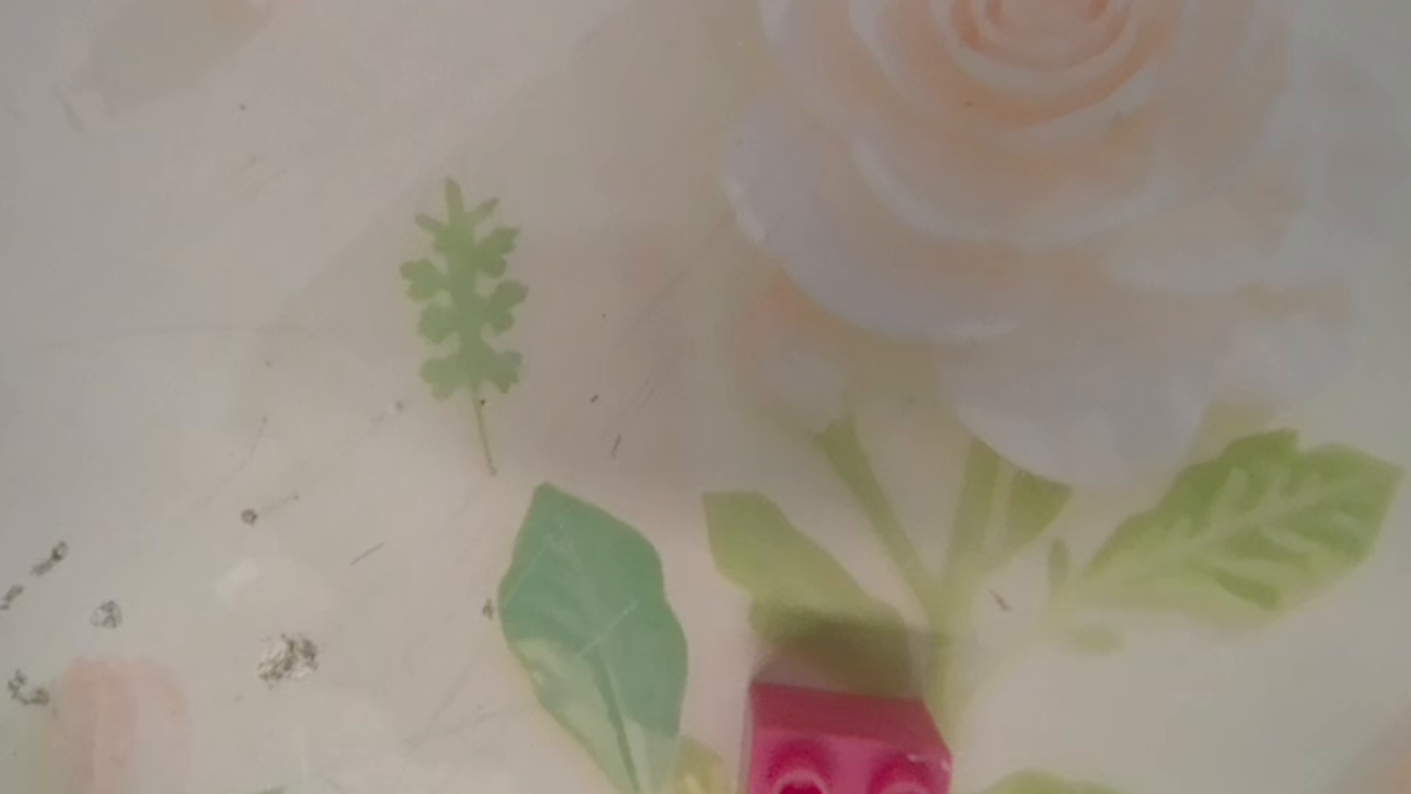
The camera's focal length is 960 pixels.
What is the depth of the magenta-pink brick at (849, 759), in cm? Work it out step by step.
Physical size ~ 3.4 cm
Opposite edges: (748, 757), (951, 763)
Size in pixels = sqrt((951 - 748)**2 + (763 - 757)**2) = 203 px
Depth = focal length * physical size / size in pixels = 960 * 3.4 / 203 = 16.1 cm
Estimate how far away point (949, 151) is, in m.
0.174
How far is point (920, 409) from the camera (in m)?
0.175
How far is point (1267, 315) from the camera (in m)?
0.173
